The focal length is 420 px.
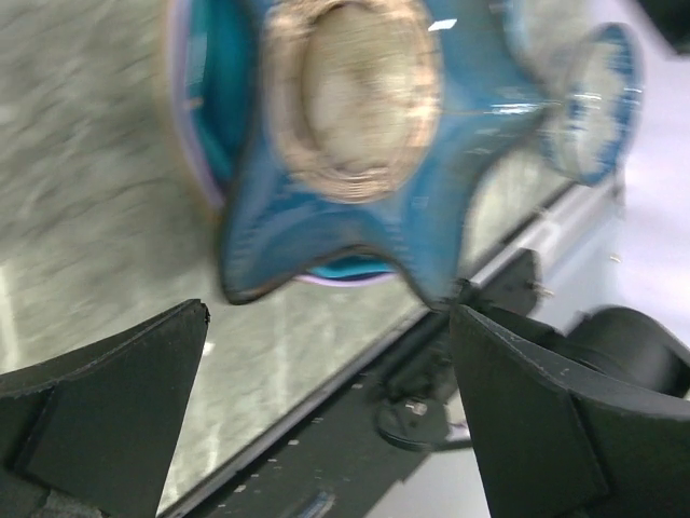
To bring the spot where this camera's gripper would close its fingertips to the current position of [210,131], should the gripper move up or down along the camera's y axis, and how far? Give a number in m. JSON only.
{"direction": "up", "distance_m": 0.068}

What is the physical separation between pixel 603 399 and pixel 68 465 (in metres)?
0.094

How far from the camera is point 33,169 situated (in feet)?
0.544

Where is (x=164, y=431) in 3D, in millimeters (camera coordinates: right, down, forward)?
(-50, 47, 116)

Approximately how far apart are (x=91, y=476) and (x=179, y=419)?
44 millimetres

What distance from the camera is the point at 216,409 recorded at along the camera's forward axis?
0.784ft

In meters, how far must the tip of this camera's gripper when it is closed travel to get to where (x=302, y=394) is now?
0.145

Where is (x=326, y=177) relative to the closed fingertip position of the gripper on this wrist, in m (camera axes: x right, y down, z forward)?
(-0.002, -0.057, 0.048)

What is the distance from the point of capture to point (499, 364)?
10.0cm

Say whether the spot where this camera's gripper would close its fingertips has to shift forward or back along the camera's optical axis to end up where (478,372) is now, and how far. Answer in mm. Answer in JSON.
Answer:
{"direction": "back", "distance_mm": 33}

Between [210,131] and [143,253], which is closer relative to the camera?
[210,131]

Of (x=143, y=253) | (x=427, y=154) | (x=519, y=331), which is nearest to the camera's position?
(x=143, y=253)

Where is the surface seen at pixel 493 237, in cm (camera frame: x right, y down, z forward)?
(13.1, -2.1, 36.9)

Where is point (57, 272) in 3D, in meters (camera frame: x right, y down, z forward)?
(-0.122, 0.005, 0.178)

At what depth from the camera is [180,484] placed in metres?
0.236

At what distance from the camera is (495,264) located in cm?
37.6

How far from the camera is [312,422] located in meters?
0.285

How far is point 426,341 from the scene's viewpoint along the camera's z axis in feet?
1.089

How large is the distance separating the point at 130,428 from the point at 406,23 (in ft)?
0.664

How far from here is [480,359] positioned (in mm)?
114

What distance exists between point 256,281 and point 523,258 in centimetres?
30.7

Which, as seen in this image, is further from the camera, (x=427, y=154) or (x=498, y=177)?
(x=498, y=177)

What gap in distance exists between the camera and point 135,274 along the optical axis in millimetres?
197

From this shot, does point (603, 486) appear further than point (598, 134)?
No

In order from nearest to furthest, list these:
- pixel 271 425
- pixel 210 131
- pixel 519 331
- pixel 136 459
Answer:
1. pixel 136 459
2. pixel 210 131
3. pixel 271 425
4. pixel 519 331

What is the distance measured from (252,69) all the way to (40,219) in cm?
10.6

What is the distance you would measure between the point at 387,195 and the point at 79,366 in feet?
0.551
